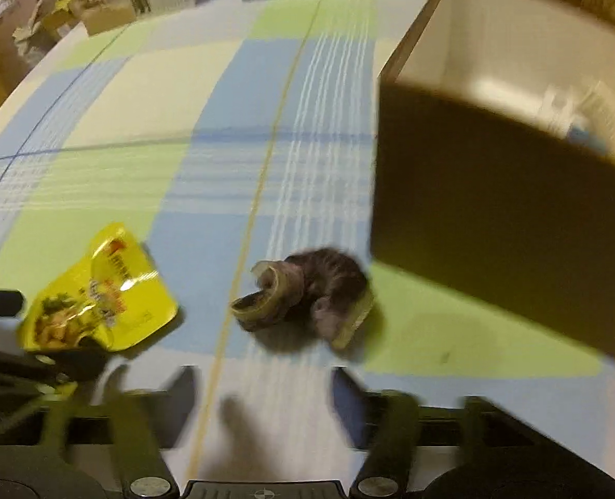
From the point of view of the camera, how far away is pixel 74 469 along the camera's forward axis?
0.165ft

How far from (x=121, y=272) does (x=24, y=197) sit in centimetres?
18.0

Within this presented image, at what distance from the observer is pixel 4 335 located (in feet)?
0.685

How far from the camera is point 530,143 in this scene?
0.116m

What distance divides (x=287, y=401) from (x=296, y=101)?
0.806 feet

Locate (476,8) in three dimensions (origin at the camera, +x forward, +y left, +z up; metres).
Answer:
(0.270, -0.154, 0.214)

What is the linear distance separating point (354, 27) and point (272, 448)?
0.429 m

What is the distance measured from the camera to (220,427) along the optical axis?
17.6 centimetres

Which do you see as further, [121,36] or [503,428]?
[121,36]

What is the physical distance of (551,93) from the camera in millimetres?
256

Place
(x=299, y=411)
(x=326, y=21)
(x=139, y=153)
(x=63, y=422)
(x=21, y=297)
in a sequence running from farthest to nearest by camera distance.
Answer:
(x=326, y=21)
(x=139, y=153)
(x=21, y=297)
(x=299, y=411)
(x=63, y=422)

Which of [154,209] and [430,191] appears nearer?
[430,191]

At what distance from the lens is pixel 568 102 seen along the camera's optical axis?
25.1cm

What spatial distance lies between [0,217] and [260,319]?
285 millimetres

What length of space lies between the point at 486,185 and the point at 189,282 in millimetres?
172

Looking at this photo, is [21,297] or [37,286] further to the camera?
[37,286]

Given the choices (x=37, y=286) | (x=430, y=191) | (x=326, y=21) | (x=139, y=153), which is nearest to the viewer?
(x=430, y=191)

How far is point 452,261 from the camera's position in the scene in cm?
18.9

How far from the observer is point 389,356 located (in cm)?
19.3

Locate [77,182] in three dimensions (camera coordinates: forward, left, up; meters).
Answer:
(0.289, 0.195, 0.062)

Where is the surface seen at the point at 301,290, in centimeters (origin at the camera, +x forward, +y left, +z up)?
(18.2, 0.3, -1.9)

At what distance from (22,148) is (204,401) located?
1.165 ft

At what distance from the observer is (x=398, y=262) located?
8.39 inches
